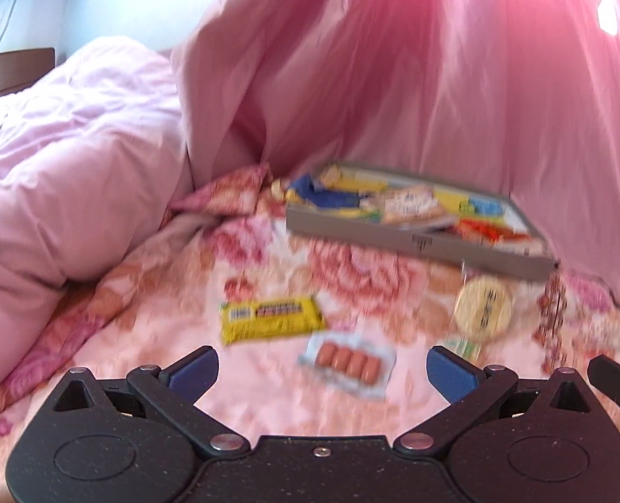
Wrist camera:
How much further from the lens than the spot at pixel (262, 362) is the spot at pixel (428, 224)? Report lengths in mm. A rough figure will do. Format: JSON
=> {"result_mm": 76}
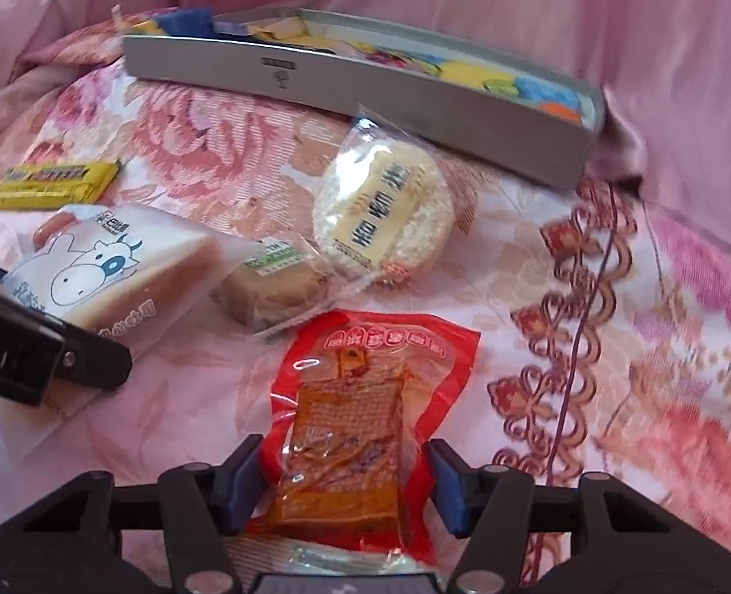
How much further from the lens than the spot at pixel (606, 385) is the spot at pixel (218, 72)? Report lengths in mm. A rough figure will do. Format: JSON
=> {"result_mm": 74}
